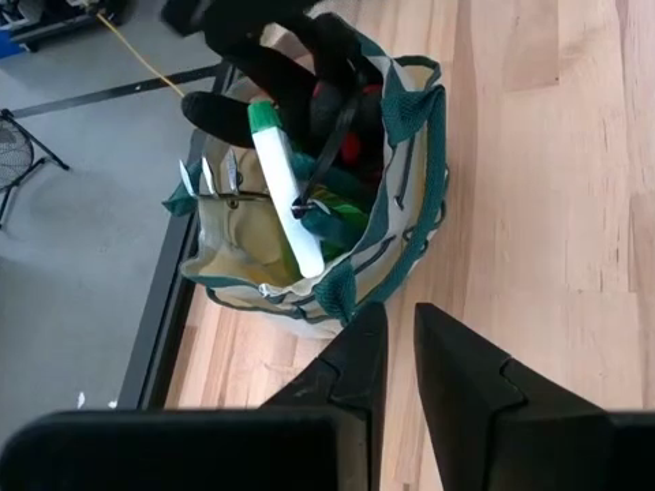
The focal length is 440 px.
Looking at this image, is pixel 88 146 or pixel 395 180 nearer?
pixel 395 180

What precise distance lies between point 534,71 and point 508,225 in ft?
0.48

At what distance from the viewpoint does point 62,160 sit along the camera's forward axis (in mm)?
2381

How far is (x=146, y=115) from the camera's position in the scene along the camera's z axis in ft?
7.21

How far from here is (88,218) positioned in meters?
2.10

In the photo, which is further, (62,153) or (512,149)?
(62,153)

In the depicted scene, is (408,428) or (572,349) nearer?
(572,349)

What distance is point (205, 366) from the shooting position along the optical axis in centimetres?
42.1

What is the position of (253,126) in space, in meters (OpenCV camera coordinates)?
(-0.037, -0.061, 0.229)

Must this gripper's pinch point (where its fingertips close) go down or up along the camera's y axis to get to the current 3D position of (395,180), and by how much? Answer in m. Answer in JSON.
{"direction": "up", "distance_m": 0.057}

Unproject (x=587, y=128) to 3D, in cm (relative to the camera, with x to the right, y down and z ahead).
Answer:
(20.4, -9.2, 33.0)

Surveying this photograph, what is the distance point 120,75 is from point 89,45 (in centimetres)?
48.8

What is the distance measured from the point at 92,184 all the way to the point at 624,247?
2333mm

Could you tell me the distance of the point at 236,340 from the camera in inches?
16.32

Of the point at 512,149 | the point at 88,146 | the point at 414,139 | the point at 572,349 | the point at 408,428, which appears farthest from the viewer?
the point at 88,146

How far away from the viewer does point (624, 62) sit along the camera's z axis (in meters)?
0.34

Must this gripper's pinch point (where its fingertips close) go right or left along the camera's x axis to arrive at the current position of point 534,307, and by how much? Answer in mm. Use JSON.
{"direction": "right", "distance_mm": 129}

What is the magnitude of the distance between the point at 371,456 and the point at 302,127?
0.725 feet

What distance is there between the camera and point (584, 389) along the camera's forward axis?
0.895 feet

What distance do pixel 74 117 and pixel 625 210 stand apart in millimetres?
2768

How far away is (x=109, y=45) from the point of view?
2.60 m

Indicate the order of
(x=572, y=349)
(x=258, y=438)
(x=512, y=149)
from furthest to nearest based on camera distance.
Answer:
1. (x=512, y=149)
2. (x=572, y=349)
3. (x=258, y=438)

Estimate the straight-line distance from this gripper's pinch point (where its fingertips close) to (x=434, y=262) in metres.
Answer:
0.25

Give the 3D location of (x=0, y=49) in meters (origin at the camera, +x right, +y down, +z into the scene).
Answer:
(-2.121, -1.276, 3.039)

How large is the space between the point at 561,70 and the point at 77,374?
6.356 ft

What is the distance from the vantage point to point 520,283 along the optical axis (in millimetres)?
314

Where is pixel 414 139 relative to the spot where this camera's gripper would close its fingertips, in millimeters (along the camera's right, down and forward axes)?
(31, -80, 142)
